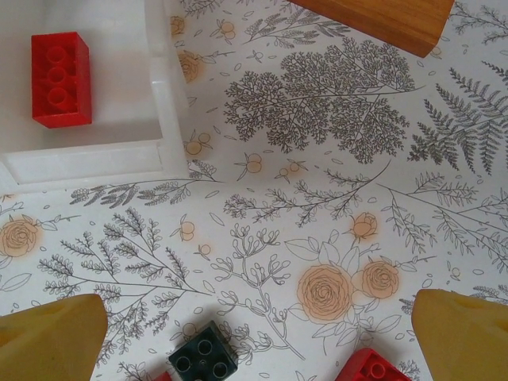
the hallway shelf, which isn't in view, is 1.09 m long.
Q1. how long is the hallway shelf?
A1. 1.09 m

Q2. Which is closer to the gripper's jaws: the red brick at (373, 367), or the wooden board at (373, 20)?
A2. the red brick

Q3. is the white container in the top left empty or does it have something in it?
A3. it has something in it

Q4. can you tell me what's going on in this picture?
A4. a gripper's two yellowish fingers are over a floral-patterned surface with a few toy bricks, a white container and part of a wooden item on it.

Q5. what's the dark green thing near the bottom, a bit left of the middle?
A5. it's a toy building brick with round studs on top.

